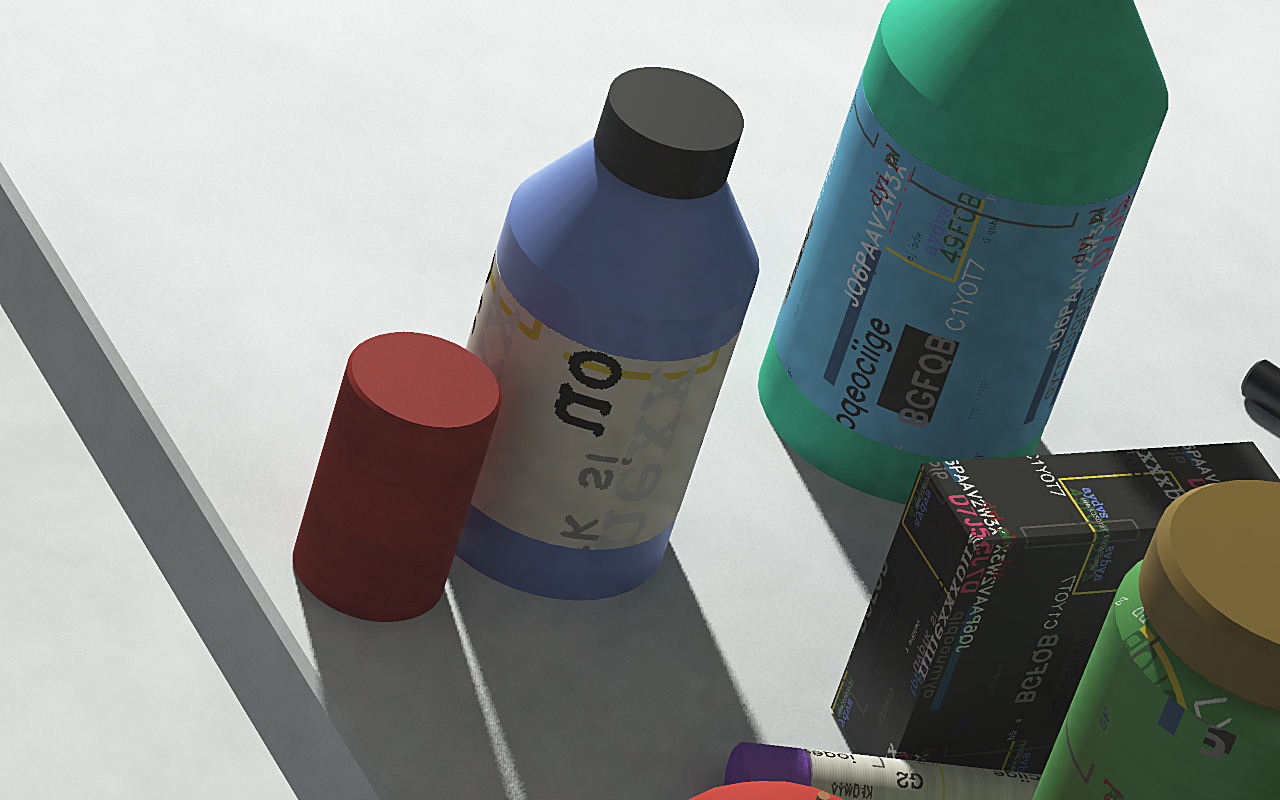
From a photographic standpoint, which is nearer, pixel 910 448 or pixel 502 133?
pixel 910 448

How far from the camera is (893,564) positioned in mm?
1165

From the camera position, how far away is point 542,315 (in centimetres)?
116.0

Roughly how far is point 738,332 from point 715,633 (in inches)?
2.83

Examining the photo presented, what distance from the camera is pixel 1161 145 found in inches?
55.66

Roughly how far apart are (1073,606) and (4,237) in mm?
280

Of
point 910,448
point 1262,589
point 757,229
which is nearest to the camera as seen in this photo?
point 1262,589

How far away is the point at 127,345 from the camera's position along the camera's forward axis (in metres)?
1.23

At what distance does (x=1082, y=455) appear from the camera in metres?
1.17

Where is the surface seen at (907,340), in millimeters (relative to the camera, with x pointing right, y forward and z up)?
(61, 1234, 14)

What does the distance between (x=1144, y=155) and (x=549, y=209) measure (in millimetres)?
147

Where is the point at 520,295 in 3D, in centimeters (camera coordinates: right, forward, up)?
(-2.6, 116.3, 2.2)

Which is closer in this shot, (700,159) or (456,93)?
(700,159)

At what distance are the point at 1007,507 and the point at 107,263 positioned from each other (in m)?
0.23

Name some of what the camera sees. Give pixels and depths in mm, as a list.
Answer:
- bottle (609, 340): 1156 mm

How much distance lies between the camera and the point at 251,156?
1.30 m

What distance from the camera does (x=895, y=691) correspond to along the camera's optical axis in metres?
1.17

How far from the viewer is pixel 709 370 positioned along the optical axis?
1.17 m
